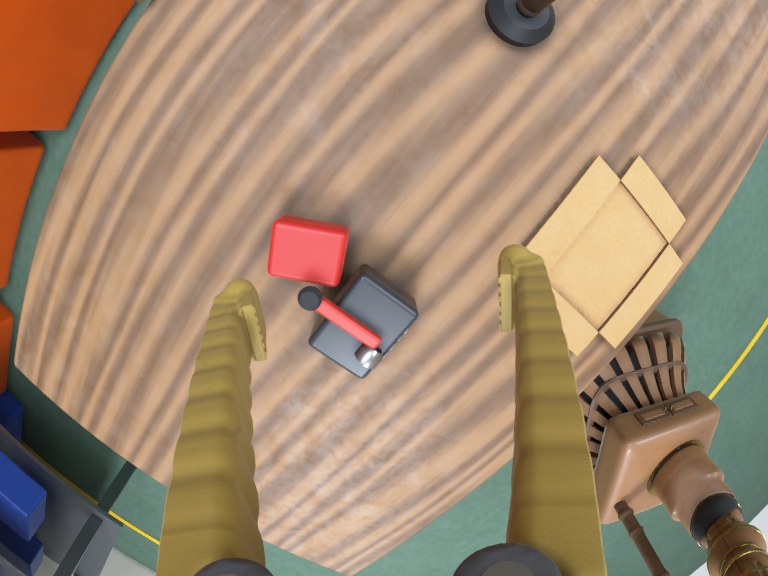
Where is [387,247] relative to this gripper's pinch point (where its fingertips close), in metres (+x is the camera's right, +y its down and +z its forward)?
(0.008, -0.055, 0.268)

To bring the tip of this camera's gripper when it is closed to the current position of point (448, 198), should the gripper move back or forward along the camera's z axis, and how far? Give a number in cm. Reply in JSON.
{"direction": "forward", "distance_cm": 24.9}

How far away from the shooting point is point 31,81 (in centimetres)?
80.0

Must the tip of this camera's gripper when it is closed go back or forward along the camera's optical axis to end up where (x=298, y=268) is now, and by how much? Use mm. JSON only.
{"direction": "forward", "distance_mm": 223}

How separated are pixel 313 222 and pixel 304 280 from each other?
0.070 meters

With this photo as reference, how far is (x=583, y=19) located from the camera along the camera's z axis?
40.1cm

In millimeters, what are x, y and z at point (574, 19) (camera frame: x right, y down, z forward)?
(255, -360, 402)

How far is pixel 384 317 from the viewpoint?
0.471 meters

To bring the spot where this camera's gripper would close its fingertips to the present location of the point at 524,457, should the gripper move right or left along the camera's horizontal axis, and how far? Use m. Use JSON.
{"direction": "right", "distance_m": 0.035}

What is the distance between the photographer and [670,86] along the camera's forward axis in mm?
425

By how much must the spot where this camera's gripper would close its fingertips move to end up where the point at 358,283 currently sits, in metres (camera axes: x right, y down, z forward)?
(-0.026, -0.008, 0.224)

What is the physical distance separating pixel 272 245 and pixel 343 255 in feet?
0.278

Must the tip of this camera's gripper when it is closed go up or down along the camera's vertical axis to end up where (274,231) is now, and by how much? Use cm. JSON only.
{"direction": "up", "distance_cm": 6.8}

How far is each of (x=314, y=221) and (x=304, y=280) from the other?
0.073 metres

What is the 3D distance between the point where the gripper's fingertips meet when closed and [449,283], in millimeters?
300

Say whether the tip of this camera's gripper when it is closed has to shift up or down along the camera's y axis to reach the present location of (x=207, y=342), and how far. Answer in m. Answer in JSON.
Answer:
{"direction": "down", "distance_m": 0.021}

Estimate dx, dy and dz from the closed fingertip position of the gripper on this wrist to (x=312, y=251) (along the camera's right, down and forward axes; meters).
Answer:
(-0.079, -0.045, 0.217)

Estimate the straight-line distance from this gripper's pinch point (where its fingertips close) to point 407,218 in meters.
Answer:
0.274

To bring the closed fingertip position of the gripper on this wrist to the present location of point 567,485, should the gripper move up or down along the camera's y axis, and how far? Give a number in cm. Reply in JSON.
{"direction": "down", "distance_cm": 3.7}

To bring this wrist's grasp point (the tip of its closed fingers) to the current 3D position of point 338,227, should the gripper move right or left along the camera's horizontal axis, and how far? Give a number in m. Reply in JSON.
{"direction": "left", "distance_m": 0.051}
